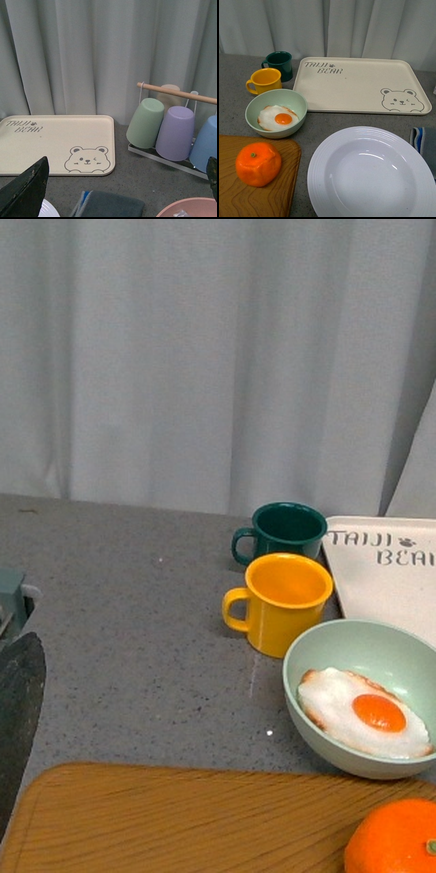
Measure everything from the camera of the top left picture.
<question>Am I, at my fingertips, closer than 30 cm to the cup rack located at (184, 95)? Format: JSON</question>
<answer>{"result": false}</answer>
